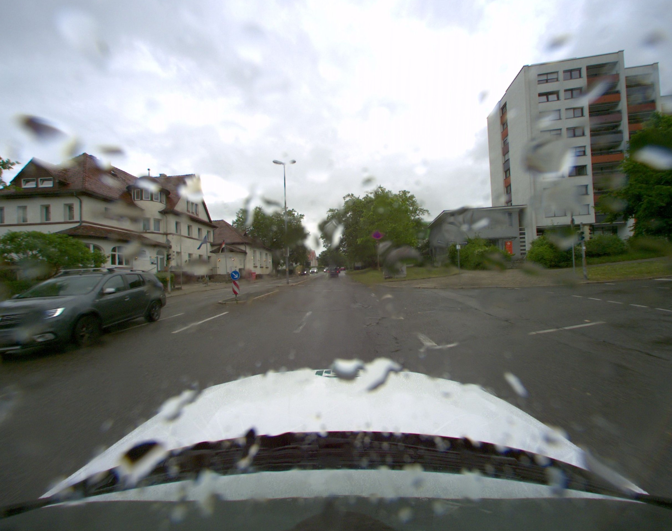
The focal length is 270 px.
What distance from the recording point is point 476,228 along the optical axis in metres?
39.8

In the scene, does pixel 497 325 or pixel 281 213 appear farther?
pixel 281 213

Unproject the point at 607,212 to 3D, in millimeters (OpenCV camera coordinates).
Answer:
(20688, -4012, 20749)

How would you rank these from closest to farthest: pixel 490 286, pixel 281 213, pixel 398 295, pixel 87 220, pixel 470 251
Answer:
pixel 398 295
pixel 490 286
pixel 87 220
pixel 470 251
pixel 281 213

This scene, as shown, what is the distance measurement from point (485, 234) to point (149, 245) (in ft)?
139

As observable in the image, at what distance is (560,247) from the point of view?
78.5 feet

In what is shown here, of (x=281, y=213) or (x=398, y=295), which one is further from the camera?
(x=281, y=213)

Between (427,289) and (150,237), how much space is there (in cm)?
2825

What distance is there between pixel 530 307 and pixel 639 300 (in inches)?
159

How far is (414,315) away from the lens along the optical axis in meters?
8.27

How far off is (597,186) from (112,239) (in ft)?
189

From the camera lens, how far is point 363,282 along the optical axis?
25.2m

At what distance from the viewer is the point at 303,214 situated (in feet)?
191

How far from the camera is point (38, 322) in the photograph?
474 cm

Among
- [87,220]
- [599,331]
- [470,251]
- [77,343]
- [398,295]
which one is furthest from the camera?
[470,251]

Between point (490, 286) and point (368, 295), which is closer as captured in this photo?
point (368, 295)

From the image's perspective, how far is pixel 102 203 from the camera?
79.5 feet

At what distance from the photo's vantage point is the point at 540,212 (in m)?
37.2

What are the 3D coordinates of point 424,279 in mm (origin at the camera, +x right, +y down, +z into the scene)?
(7465, 1174, 22912)

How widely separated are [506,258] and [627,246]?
1086 cm

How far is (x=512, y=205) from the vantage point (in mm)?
38333

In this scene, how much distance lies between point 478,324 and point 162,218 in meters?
32.8

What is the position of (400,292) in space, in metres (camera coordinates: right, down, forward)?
(3.55, 1.48, 14.89)
